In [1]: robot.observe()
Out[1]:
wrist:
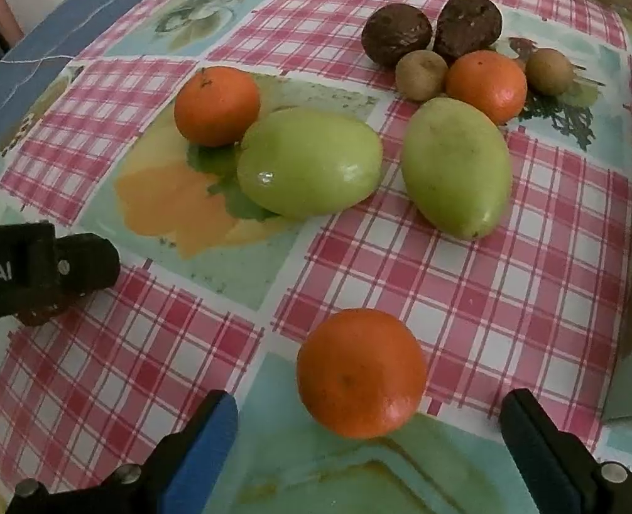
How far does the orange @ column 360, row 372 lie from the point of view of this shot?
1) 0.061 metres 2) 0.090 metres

2

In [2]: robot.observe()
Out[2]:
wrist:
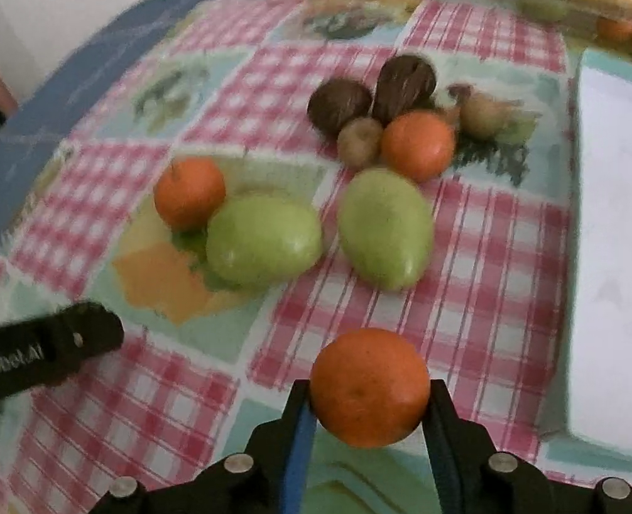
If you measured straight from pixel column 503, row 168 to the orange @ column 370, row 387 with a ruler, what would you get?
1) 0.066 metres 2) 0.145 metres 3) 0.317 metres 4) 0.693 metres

2

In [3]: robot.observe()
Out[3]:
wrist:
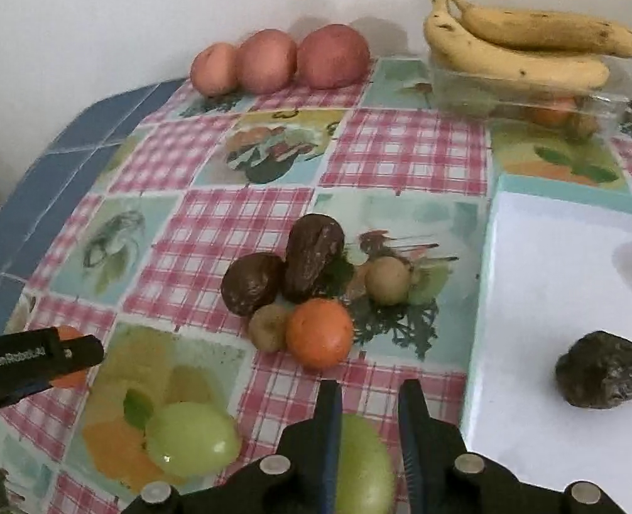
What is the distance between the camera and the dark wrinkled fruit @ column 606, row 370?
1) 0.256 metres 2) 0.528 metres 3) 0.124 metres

3

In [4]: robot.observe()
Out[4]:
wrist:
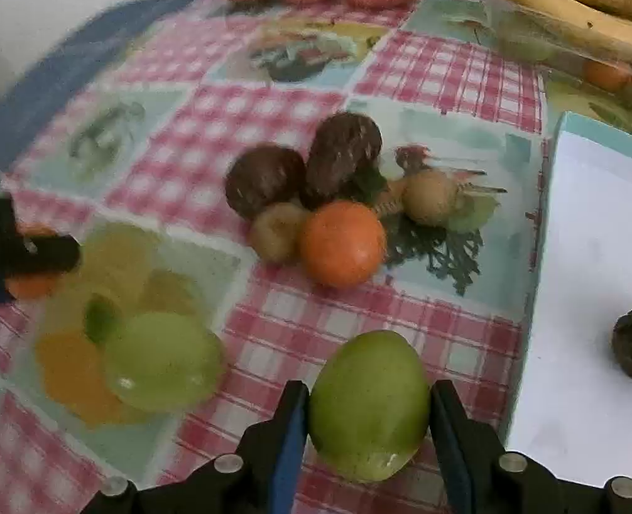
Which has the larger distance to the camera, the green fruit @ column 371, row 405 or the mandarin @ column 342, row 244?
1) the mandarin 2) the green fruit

1

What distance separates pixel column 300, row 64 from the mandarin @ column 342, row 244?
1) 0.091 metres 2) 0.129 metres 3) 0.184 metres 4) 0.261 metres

3

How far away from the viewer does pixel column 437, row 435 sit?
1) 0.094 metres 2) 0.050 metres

1

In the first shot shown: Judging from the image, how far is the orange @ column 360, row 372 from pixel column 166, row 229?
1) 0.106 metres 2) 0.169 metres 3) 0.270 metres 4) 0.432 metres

1

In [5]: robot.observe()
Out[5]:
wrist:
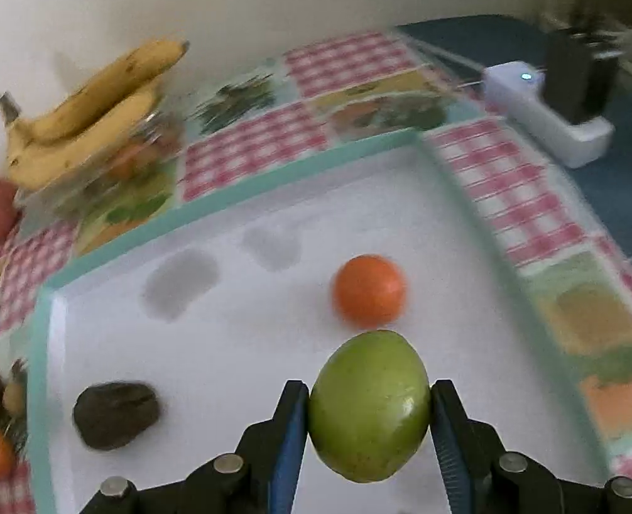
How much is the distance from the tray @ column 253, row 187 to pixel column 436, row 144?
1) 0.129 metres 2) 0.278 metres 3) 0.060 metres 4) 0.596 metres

1

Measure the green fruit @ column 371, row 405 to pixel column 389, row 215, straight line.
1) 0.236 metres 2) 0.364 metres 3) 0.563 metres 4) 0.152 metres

4

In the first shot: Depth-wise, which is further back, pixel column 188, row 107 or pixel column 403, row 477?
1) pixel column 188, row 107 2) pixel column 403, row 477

1

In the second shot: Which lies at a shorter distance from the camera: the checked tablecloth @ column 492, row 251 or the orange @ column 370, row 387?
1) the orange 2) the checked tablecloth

1

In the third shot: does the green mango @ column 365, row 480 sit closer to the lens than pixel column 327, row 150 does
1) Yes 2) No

1

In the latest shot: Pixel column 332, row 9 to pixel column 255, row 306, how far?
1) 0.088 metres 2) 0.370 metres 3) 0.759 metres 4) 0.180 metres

2

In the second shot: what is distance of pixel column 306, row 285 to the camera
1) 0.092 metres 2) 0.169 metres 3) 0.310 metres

2

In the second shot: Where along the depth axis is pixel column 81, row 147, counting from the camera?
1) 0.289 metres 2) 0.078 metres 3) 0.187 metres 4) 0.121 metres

1

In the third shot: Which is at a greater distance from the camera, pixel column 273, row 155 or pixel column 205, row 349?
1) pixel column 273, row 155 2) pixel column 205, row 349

1

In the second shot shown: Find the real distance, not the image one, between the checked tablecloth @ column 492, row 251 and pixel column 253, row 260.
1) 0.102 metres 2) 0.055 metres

1

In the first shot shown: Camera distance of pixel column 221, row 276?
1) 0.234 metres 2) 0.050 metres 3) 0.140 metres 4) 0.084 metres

3

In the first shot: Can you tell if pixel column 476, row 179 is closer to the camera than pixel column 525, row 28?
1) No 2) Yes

2

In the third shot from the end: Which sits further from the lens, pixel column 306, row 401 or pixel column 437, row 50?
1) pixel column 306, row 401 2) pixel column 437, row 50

2

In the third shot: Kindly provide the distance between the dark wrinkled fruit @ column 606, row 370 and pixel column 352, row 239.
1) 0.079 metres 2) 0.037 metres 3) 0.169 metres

3

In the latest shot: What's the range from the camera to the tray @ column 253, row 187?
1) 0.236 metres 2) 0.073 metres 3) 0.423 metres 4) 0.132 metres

1

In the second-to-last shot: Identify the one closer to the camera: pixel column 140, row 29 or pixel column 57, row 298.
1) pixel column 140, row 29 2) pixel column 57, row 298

2

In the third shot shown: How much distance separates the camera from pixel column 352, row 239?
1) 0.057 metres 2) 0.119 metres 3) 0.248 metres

3

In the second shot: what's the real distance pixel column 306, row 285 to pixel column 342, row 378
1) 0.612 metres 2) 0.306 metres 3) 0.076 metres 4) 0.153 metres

3

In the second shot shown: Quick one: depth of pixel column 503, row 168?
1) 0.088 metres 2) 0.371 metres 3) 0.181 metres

3

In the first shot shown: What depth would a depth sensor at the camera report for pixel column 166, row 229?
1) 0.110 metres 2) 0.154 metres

2

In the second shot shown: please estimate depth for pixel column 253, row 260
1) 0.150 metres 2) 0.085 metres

1

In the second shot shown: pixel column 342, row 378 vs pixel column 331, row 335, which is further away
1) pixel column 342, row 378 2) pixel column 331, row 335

2

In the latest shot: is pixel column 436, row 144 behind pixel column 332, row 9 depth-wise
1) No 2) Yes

1

